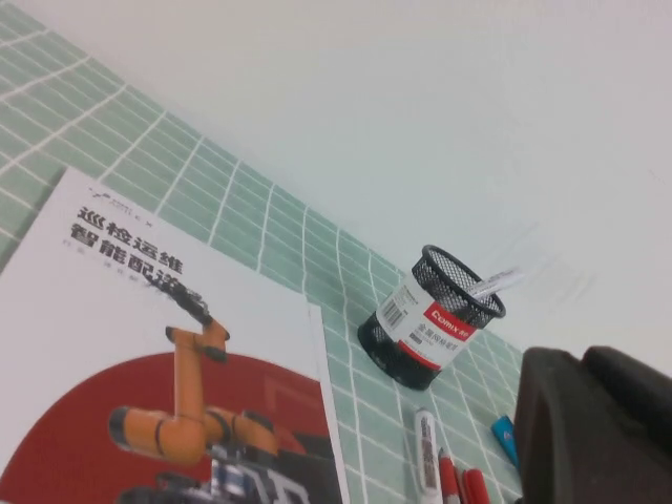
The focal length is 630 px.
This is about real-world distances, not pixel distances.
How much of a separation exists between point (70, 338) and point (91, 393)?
0.121 feet

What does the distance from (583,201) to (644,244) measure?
0.105 metres

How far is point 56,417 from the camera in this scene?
0.284 m

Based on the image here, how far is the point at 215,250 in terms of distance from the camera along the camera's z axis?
52.7 cm

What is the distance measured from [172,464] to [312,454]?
0.104 meters

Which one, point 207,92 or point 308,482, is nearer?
point 308,482

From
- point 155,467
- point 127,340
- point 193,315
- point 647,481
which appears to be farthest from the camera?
point 193,315

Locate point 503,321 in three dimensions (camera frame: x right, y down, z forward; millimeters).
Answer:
(236, 84, 867)

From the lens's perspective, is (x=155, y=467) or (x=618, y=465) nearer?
(x=618, y=465)

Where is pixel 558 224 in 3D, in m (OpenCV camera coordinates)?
(0.289, -0.046, 0.810)

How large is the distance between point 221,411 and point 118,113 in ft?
1.279

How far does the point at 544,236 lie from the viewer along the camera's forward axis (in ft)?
2.680

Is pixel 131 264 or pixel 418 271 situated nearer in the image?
pixel 131 264

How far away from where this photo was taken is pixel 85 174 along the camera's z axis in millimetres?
486

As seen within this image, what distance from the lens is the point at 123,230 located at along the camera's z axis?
453 mm

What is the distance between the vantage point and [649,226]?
0.812 meters

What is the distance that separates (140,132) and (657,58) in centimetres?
57.7

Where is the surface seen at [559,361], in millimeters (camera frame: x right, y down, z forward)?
(38, 17, 106)

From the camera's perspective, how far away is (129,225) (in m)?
0.464

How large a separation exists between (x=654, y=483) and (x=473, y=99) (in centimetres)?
72.0

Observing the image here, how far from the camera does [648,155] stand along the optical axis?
77.4 cm

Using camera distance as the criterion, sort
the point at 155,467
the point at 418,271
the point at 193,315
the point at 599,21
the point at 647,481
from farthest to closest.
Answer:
the point at 599,21 → the point at 418,271 → the point at 193,315 → the point at 155,467 → the point at 647,481

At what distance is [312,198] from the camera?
0.791m
